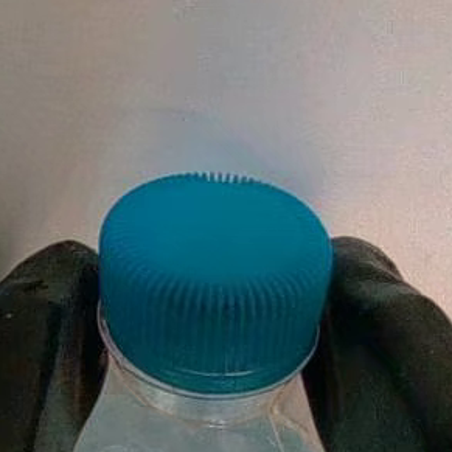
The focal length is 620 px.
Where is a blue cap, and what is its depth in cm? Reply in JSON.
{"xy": [216, 278], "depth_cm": 7.5}
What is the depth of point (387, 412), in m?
0.07
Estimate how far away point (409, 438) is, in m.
0.06
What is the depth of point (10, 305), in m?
0.08
